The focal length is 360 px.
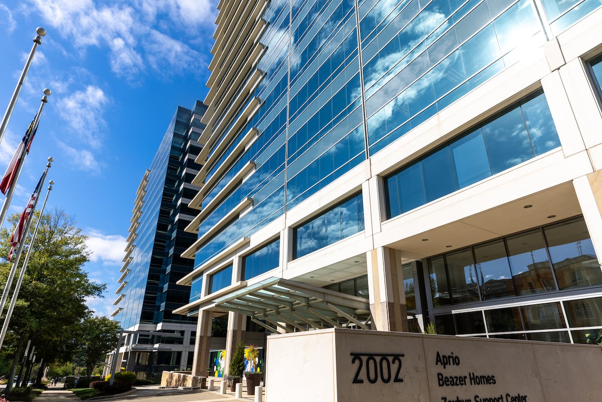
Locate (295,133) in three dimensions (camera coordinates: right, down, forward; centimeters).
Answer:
(-42, -546, 2969)

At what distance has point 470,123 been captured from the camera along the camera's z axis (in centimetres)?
1544

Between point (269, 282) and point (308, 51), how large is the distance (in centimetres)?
2127

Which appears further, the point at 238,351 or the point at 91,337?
the point at 91,337

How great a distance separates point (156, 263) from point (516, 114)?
70.1 meters

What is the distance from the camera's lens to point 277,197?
29811 millimetres

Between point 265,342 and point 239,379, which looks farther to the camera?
point 265,342

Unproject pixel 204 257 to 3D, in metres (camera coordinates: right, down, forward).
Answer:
(-11.49, 6.78, 43.00)

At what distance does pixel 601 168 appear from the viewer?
1084 cm

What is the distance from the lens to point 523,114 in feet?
45.5

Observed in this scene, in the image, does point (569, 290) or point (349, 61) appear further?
point (349, 61)

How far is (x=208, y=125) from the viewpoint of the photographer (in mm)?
59774

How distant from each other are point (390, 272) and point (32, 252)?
29.7m

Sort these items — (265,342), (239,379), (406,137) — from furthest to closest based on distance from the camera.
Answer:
1. (265,342)
2. (239,379)
3. (406,137)

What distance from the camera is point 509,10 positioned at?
15.0 m

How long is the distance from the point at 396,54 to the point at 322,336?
19547 millimetres

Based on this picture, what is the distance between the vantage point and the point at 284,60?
120ft

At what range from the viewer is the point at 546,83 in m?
12.9

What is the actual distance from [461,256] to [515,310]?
11.7 feet

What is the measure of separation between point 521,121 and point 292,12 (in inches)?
1154

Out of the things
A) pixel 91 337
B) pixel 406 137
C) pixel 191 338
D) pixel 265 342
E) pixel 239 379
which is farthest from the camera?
pixel 191 338

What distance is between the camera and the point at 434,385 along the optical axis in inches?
191

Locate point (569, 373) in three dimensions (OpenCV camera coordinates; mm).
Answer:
(4965, 3191, 6577)
